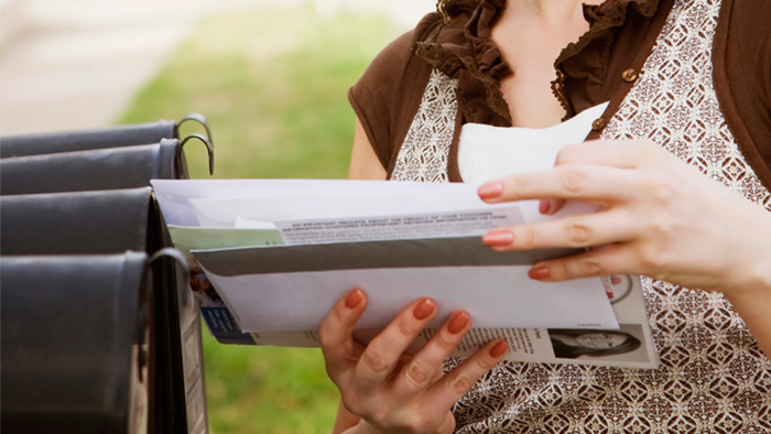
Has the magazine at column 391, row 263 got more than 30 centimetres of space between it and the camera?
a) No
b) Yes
b)
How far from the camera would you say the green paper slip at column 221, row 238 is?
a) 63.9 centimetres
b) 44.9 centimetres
a)
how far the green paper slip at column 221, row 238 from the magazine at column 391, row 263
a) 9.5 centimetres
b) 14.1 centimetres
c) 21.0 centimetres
a)
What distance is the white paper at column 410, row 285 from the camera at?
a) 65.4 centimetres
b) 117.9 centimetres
a)
